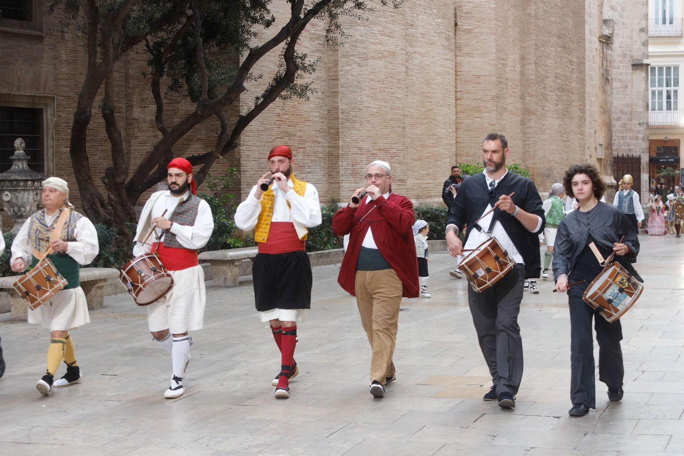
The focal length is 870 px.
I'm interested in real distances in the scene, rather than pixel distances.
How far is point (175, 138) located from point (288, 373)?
10100 millimetres

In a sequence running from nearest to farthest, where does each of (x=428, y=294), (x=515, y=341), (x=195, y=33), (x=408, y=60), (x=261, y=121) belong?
(x=515, y=341) < (x=428, y=294) < (x=195, y=33) < (x=261, y=121) < (x=408, y=60)

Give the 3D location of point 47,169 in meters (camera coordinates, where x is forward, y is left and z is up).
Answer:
(18.58, 6.33, 1.26)

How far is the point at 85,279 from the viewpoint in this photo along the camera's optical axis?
1127cm

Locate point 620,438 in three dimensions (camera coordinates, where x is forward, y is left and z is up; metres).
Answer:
(5.17, -1.66, -1.26)

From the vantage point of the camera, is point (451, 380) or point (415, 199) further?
point (415, 199)

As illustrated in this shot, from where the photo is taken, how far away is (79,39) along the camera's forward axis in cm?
1884

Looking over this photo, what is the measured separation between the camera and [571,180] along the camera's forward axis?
5988mm

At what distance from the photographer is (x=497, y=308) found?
241 inches

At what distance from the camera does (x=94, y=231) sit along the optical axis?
698 cm

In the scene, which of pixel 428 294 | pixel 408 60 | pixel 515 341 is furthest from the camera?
pixel 408 60

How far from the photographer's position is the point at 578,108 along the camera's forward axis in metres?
32.4

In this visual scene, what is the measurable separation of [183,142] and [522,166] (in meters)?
14.3

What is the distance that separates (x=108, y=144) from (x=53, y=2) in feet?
11.2

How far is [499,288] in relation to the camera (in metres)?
6.09

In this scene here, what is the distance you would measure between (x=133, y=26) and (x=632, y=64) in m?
29.0

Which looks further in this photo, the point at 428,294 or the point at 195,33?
the point at 195,33

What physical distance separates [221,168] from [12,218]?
4783 mm

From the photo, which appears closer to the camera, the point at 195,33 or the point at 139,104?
the point at 195,33

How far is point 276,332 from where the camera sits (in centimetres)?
683

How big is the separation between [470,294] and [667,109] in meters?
47.7

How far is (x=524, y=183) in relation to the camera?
6082 millimetres

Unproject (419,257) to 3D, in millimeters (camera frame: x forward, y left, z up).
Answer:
(11805, -1052, -406)
